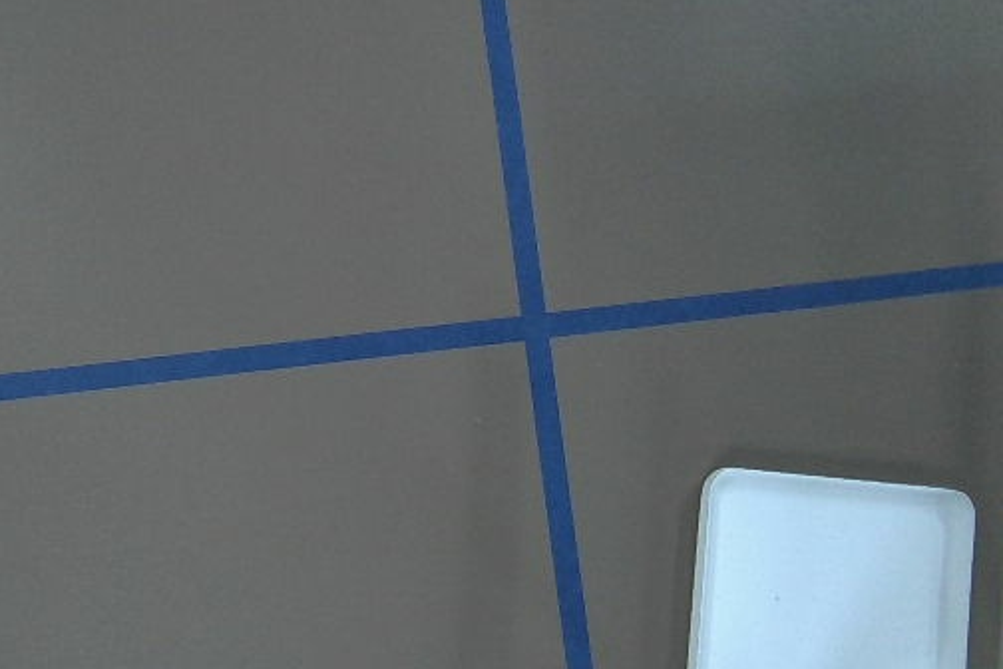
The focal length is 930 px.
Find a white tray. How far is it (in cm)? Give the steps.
Location: (824, 650)
Edges: (688, 646), (968, 665)
Apparent size = √((968 - 688)² + (665 - 646)²) = 281 px
Real size ≈ 11.3 cm
Depth = focal length · real size / apparent size = 930 · 11.3 / 281 = 37.4 cm
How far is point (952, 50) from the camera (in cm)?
38.3
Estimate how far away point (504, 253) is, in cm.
36.9
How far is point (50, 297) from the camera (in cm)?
36.1
